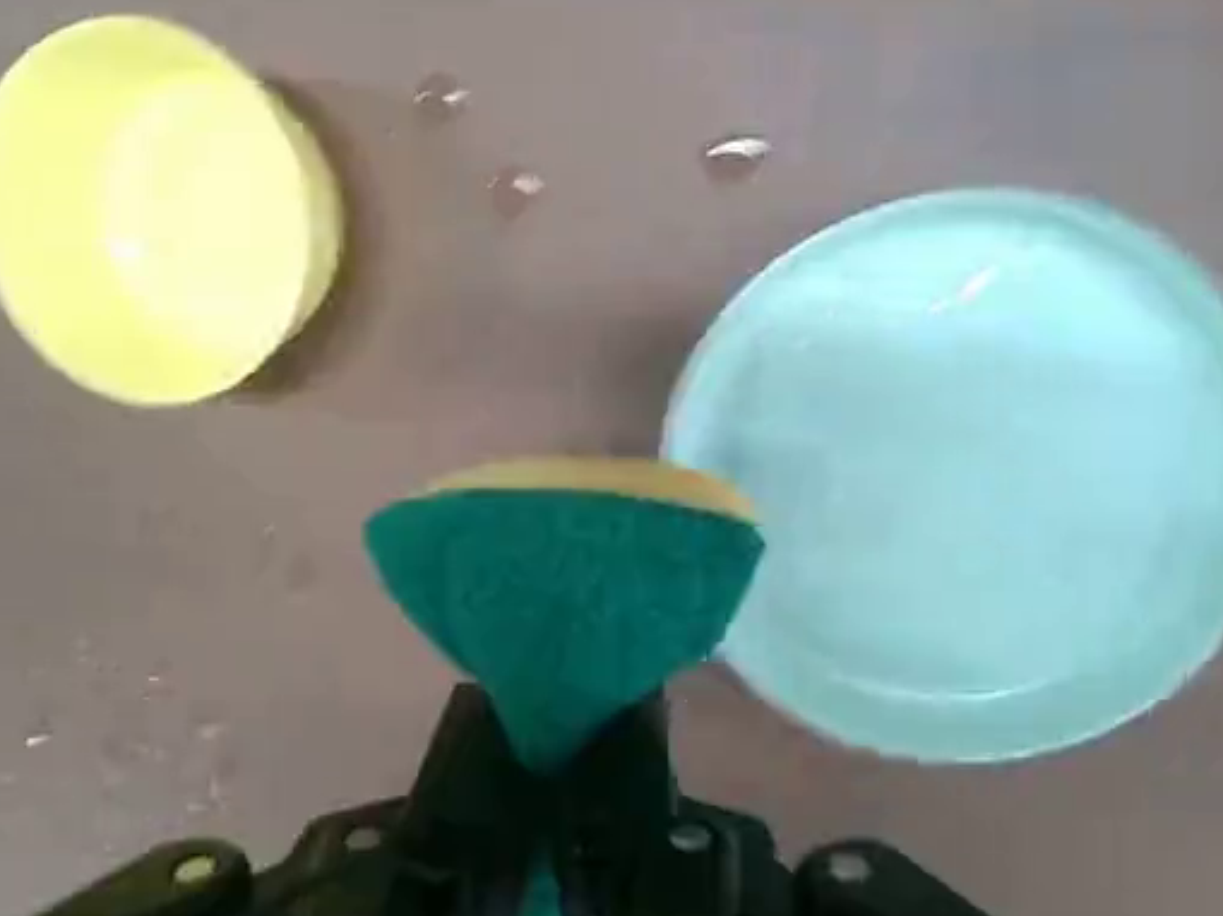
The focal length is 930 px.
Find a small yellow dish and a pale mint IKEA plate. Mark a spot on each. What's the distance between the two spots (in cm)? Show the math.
Small yellow dish: at (159, 227), depth ≈ 33.2 cm
Pale mint IKEA plate: at (998, 417), depth ≈ 29.5 cm
Difference in the image plane ≈ 29.4 cm
Depth difference = 33.2 - 29.5 = 3.7 cm
Distance = √(difference in the image plane² + depth difference²) = √(29.4² + 3.7²) = 29.6 cm
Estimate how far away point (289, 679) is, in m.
0.374
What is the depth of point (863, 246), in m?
0.285
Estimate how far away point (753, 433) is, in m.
0.310
